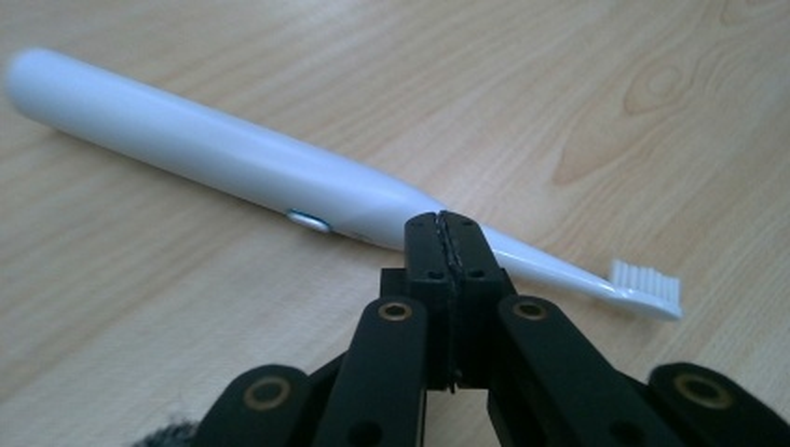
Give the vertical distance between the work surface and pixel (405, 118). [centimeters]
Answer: 0.0
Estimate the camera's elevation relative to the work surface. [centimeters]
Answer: 13.4
